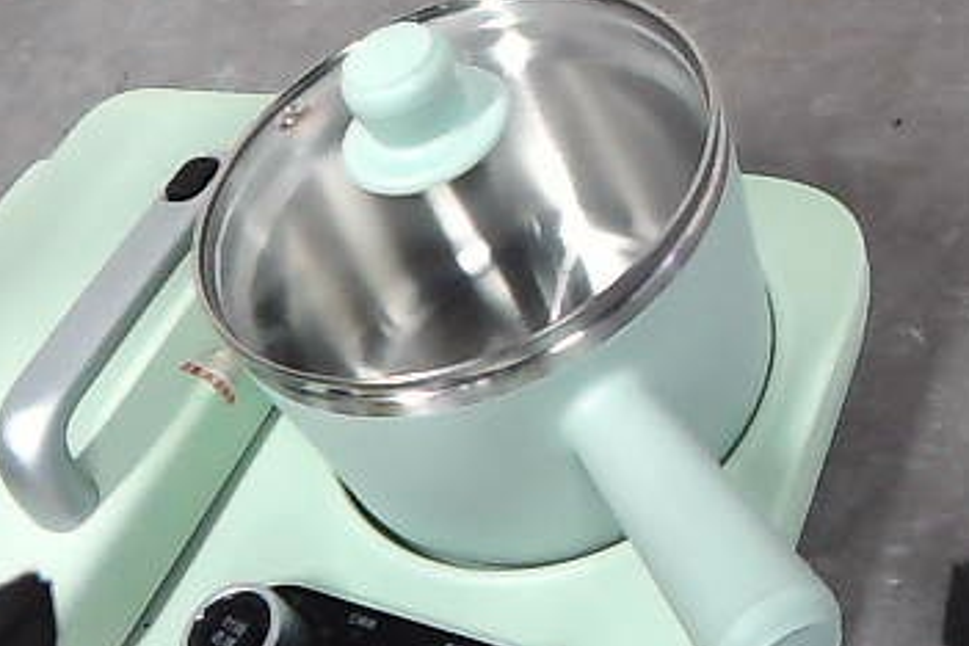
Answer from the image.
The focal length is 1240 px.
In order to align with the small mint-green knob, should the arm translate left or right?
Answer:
Left.
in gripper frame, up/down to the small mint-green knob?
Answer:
0.4 cm up.
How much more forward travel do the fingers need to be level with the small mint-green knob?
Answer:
Approximately 21.3 cm.
